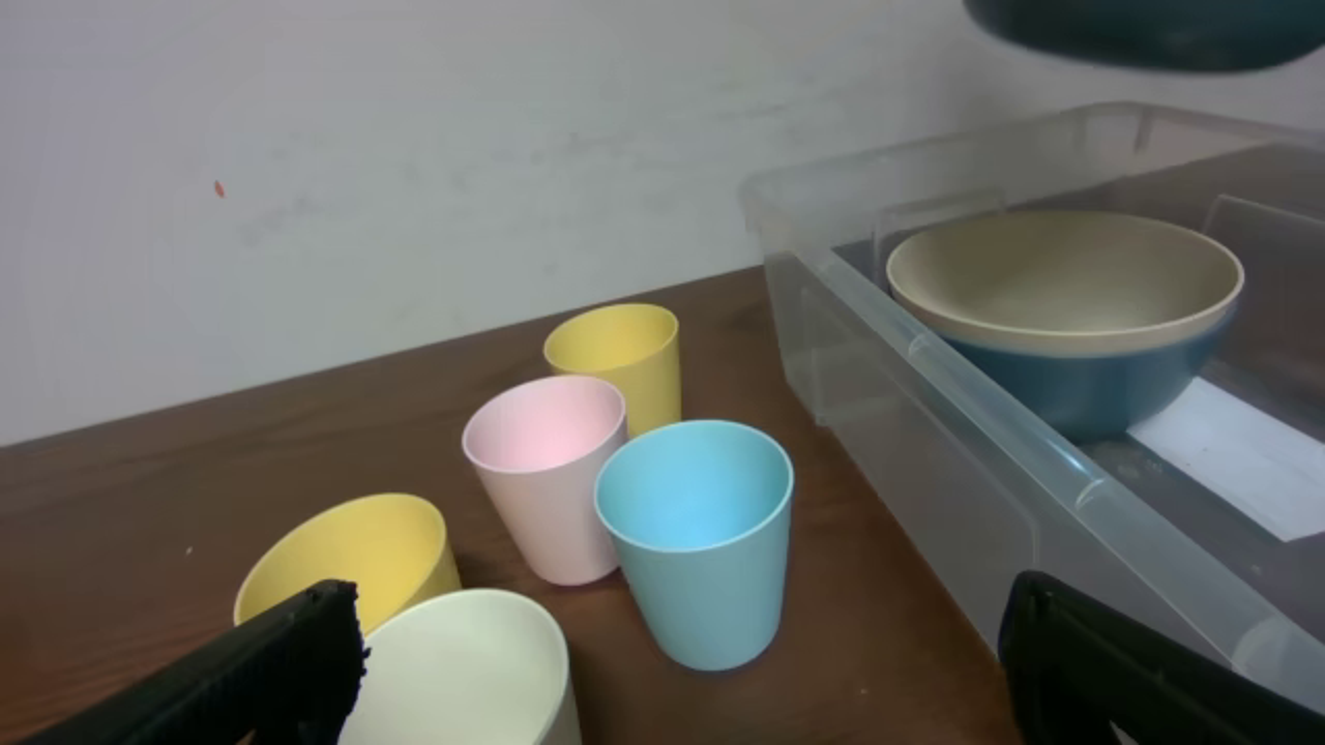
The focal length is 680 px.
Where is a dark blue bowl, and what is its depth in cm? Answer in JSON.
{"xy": [1108, 383], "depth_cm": 31.7}
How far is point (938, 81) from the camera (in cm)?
58.3
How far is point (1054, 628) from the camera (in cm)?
7.3
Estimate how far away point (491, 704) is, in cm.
24.2
